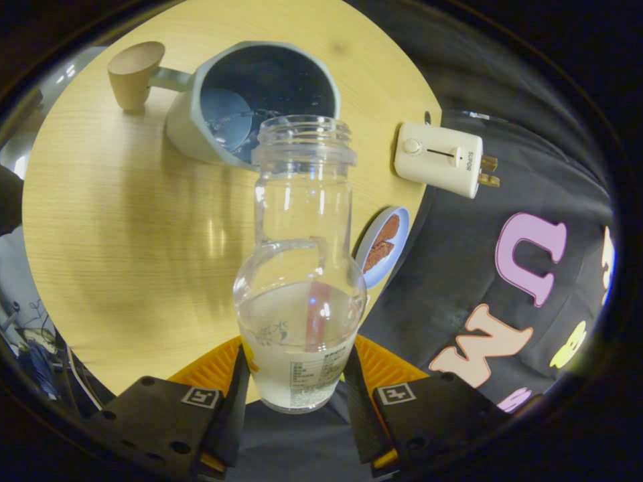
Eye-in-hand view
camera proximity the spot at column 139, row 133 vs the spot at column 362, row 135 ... The spot at column 139, row 133
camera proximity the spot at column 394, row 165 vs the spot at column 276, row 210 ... The spot at column 276, row 210
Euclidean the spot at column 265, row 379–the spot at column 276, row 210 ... 10.2 cm
